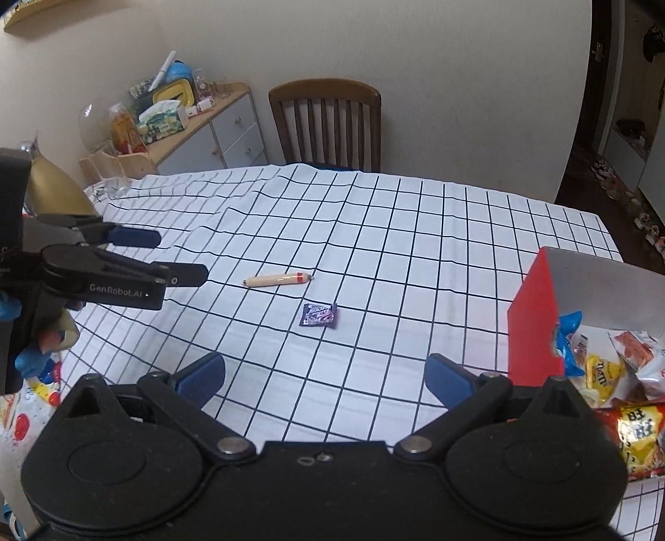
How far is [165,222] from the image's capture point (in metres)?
0.530

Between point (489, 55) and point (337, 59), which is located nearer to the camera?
point (489, 55)

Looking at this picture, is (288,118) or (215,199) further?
(288,118)

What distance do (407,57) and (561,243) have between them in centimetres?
85.2

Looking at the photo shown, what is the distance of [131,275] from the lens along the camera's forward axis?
0.162m

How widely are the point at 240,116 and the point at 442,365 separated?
3.902 ft

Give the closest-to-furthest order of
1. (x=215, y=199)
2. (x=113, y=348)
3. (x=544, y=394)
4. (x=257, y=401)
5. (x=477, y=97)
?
(x=544, y=394) < (x=257, y=401) < (x=113, y=348) < (x=215, y=199) < (x=477, y=97)

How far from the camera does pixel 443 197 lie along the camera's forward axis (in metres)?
0.469

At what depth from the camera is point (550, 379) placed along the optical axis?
2.95 inches

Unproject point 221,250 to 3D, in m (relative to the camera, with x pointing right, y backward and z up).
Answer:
(-0.161, -0.455, 0.051)

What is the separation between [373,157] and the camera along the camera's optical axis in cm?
104.9

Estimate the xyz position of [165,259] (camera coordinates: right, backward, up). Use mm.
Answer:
(-261, -455, 40)

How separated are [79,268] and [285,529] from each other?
0.174 metres

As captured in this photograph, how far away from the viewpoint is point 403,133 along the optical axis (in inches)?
42.15

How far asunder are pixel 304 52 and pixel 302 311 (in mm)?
1021

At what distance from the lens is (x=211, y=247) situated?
46.4 cm

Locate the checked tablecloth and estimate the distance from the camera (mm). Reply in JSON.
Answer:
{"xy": [416, 233], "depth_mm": 425}

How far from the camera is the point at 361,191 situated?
0.503 metres
